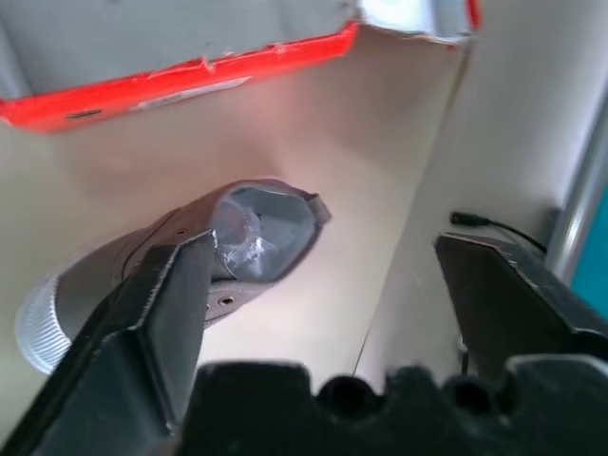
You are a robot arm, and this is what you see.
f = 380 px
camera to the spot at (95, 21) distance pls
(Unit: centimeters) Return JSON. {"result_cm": 19.1}
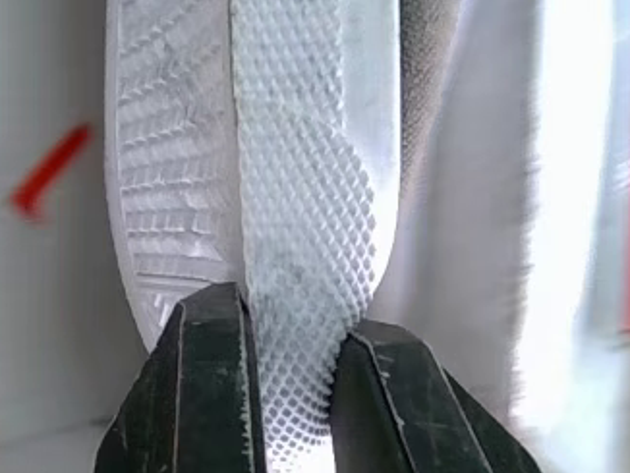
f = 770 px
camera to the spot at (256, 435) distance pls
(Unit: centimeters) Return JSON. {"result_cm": 6.6}
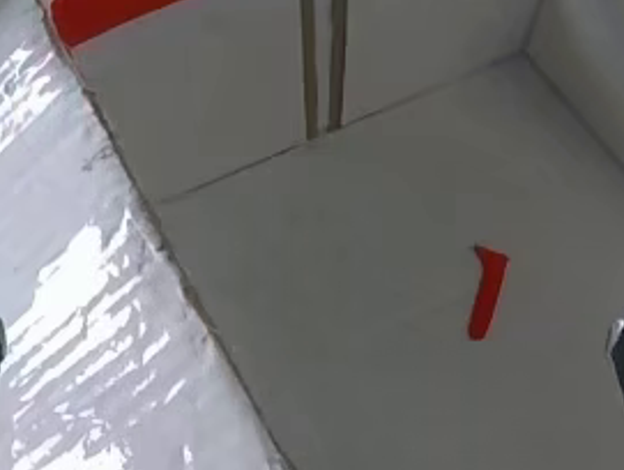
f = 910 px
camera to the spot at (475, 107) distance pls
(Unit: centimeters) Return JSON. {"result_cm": 27.6}
